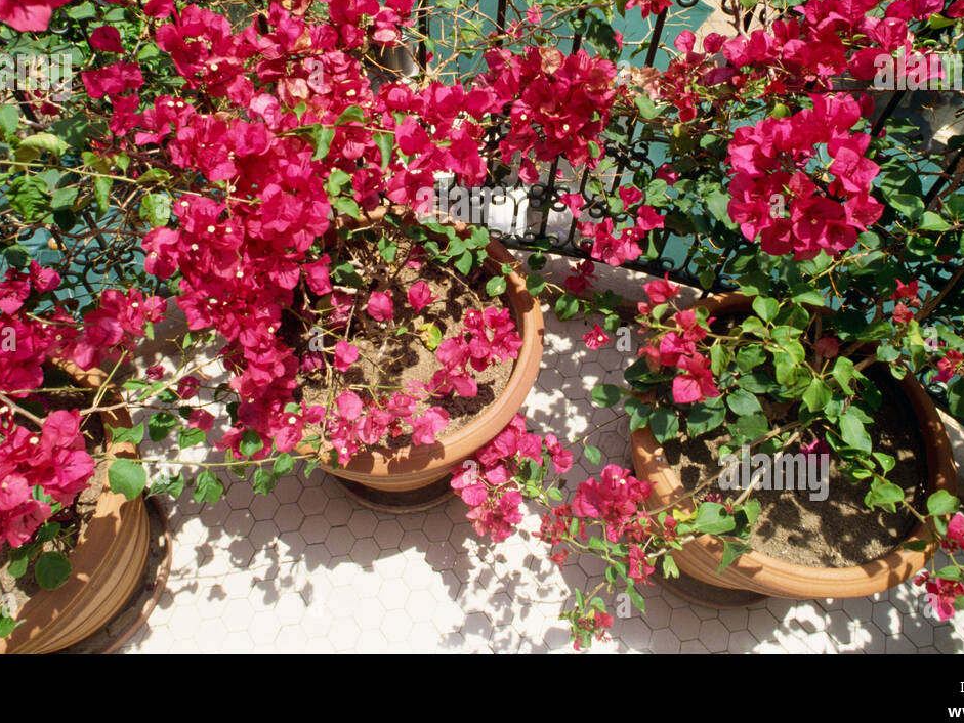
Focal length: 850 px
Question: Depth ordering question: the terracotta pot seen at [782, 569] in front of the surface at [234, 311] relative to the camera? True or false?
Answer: false

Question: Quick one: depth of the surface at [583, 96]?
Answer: approx. 0.995 m

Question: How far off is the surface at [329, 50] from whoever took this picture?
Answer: approx. 0.956 m

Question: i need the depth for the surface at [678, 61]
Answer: approx. 1.045 m

